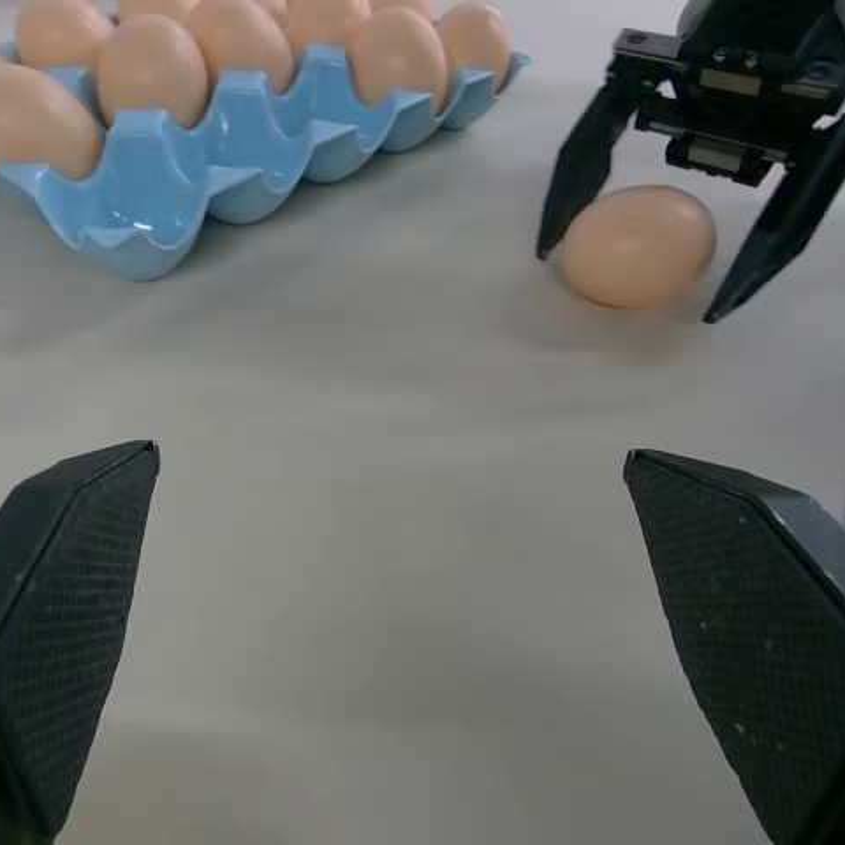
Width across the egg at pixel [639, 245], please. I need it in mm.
The real-world width of the egg at pixel [639, 245] is close to 43 mm.

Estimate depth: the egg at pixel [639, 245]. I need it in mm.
The egg at pixel [639, 245] is at a depth of 201 mm.

